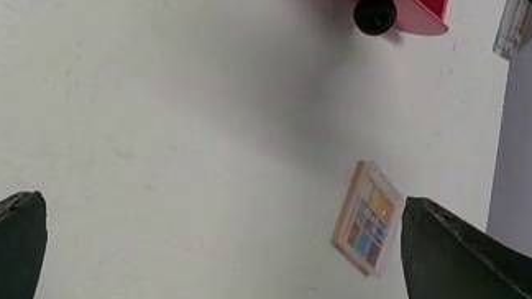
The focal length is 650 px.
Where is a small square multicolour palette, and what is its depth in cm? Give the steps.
Pixel: (371, 211)
Endpoints: (353, 264), (383, 175)
Apparent size = sqrt((383 - 353)**2 + (264 - 175)**2) = 94 px
Real size ~ 7.8 cm
Depth = focal length * real size / apparent size = 650 * 7.8 / 94 = 53.9 cm
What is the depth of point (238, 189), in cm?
39.3
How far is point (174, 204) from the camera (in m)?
0.35
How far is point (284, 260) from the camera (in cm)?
43.4
